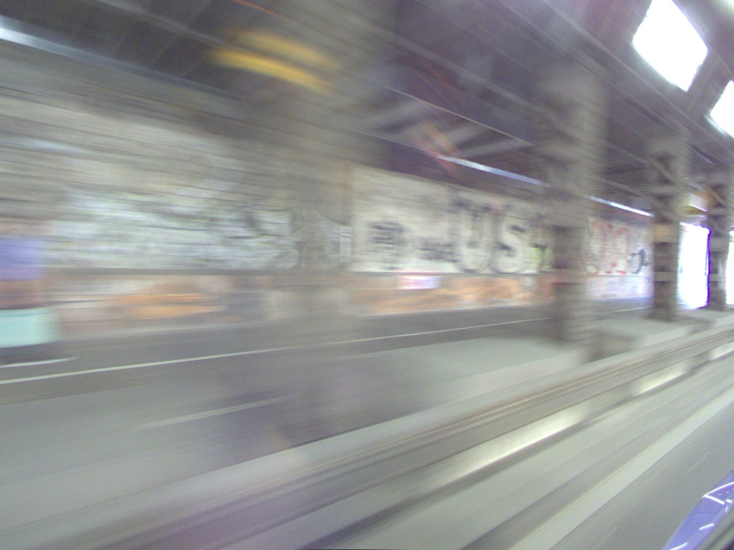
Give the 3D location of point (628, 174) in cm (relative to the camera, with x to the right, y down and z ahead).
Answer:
(914, -336, 1616)

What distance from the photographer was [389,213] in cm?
1168

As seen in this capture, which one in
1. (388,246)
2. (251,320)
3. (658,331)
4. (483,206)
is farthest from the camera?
(483,206)

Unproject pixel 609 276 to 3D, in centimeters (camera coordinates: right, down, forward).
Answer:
(1097, 5, 2096)

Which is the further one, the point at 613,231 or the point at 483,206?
the point at 613,231

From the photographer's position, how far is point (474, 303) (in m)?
14.0

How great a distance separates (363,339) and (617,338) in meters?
3.70

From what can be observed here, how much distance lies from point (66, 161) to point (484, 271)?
1151cm

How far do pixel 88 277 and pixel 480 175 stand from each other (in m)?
11.1

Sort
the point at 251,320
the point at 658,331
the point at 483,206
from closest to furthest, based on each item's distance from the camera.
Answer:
1. the point at 658,331
2. the point at 251,320
3. the point at 483,206

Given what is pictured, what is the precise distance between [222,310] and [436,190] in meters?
7.06

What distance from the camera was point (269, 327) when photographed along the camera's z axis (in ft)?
27.8

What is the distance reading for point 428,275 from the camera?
41.3ft

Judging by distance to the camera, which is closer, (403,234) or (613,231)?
(403,234)

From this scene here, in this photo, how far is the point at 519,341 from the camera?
26.7 ft

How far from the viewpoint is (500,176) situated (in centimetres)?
1486

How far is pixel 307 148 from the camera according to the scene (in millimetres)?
2477

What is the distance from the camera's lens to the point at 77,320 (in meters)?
7.00

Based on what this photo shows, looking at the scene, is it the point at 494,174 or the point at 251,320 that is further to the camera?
the point at 494,174

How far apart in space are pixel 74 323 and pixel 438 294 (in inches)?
349

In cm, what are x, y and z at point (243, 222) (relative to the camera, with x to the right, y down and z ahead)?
(-244, -101, 896)

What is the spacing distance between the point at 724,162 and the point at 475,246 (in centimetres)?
632

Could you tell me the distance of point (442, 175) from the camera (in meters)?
13.0
